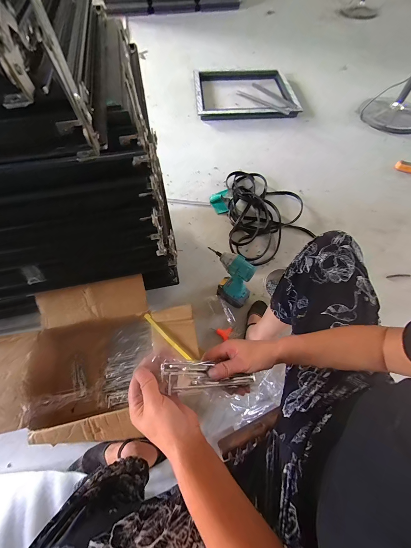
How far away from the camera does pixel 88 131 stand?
235 mm

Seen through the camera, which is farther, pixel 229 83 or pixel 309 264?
pixel 229 83

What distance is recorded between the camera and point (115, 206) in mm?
508

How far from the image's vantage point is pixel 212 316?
91.6cm

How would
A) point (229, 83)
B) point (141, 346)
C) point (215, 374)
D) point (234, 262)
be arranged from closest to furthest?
point (215, 374) < point (234, 262) < point (141, 346) < point (229, 83)

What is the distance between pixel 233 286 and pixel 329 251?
1.357 ft

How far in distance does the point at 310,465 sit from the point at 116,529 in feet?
0.916

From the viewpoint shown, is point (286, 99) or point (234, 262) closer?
point (234, 262)

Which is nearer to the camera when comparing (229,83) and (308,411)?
(308,411)

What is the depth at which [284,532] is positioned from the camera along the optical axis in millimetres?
318

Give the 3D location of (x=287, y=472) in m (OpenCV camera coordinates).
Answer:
(0.129, 0.314, 0.359)

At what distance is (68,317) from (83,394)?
0.843 ft

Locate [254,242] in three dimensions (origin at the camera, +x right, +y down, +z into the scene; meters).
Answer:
(0.238, -0.154, 1.113)

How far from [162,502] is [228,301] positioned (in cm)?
66.7

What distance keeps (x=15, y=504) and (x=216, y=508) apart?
69.8 cm

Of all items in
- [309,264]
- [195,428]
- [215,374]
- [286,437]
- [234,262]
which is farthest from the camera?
[234,262]

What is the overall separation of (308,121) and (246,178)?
29.54 inches

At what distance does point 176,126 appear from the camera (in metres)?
1.638

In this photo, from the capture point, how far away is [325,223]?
3.816 feet

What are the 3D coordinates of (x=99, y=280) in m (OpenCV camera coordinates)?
(-0.339, 0.022, 0.728)

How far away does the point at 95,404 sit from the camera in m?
0.768

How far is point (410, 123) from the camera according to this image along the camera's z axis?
56.82 inches

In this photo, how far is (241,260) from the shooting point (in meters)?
0.746
